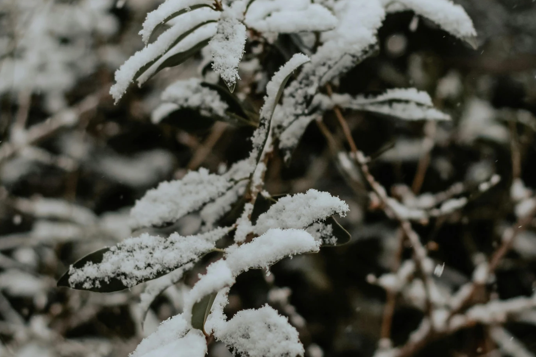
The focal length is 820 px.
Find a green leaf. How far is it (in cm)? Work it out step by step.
Position in the image: (273, 109)
Edges: (256, 164), (297, 65)
Size in the image = sqrt((297 - 256)^2 + (164 - 65)^2) = 107 px
Physical size: about 4.2 cm
Depth = focal length * physical size / size in the image = 820 * 4.2 / 107 = 32.2 cm
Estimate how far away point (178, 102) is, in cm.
39.3
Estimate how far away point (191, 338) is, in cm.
27.6
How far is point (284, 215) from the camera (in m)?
0.310
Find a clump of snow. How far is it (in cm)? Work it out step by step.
Position in the image: (143, 259)
Edges: (68, 278), (224, 232)
Size in the image = sqrt((224 - 68)^2 + (278 - 232)^2) = 163 px
Physical size: about 6.1 cm
Depth = focal length * physical size / size in the image = 820 * 6.1 / 163 = 30.7 cm
